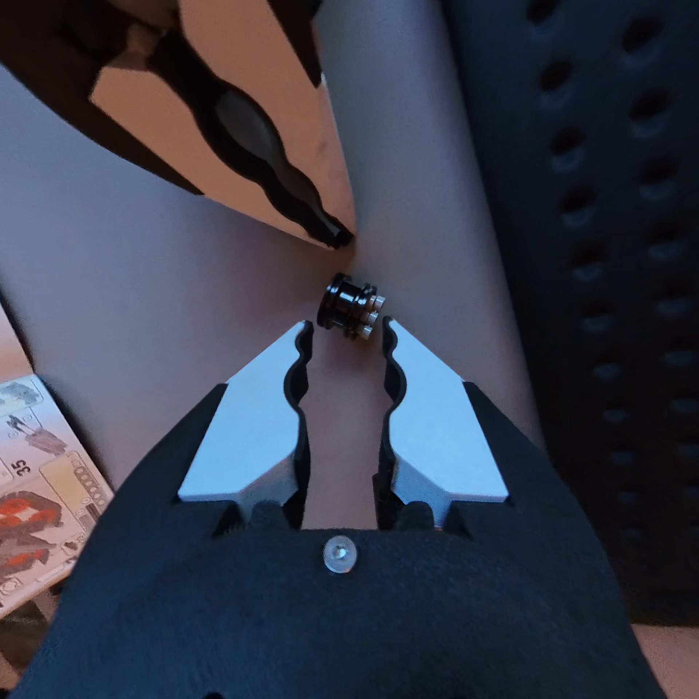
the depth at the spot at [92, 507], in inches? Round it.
About 11 inches from the camera.

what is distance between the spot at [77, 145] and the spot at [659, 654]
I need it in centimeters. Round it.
48 centimeters

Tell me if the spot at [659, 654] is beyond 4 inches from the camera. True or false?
true

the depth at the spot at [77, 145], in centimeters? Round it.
Roughly 19 centimeters.

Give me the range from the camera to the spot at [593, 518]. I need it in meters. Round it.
I'd estimate 0.15 meters.

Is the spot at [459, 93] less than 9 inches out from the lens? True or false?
true

